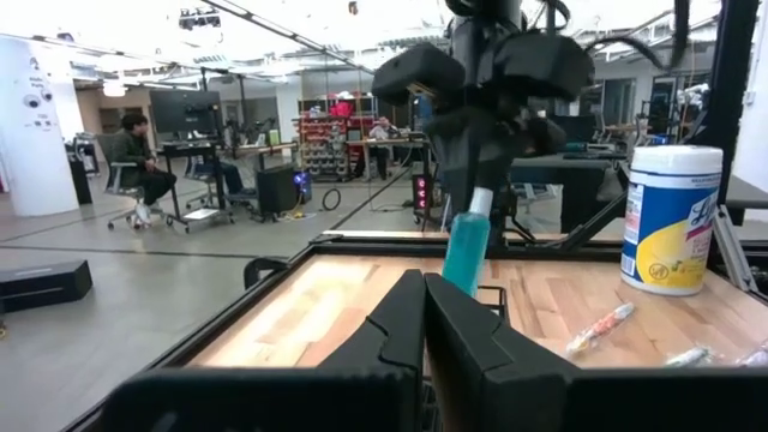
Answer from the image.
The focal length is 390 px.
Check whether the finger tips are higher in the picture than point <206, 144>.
No.
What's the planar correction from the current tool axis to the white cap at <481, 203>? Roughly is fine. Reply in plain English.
Move 6 centimeters right and 4 centimeters down.
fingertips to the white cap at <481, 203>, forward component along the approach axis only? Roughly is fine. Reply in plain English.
19 centimeters along the approach axis.
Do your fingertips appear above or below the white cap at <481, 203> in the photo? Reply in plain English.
In the photo, the fingertips are below the white cap at <481, 203>.
